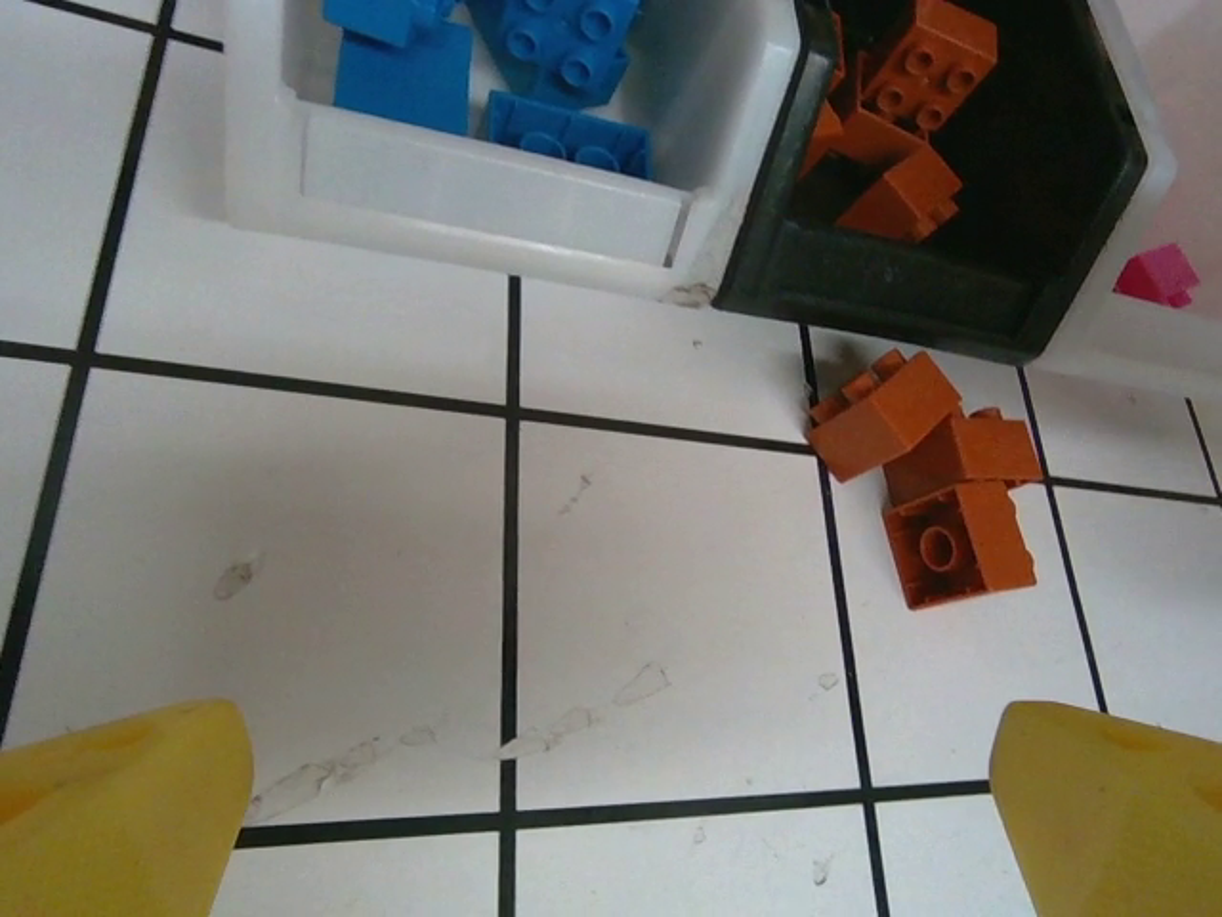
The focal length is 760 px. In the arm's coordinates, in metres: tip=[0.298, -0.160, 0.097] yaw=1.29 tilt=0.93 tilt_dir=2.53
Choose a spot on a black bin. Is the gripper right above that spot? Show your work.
Black bin: pixel (917, 306)
Where the gripper would land: (460, 756)
Error right in the image ≈ 0.119 m
Error up in the image ≈ 0.126 m
Image right, in the arm's axes = (cos(yaw), sin(yaw)) = (cos(1.29), sin(1.29)) = (0.277, 0.961)
Image up, in the arm's axes = (-sin(yaw), cos(yaw)) = (-0.961, 0.277)
Move = error right · image right + error up · image up = 0.119 · (0.277, 0.961) + 0.126 · (-0.961, 0.277) = (-0.088, 0.149) m
New position = tip + move = (0.298, -0.160) + (-0.088, 0.149) = (0.210, -0.011) m
Distance to move = √((-0.088)² + 0.149²) = 0.173 m
Lined up (within 0.02 m)? 0.173 ≥ 0.02, so no
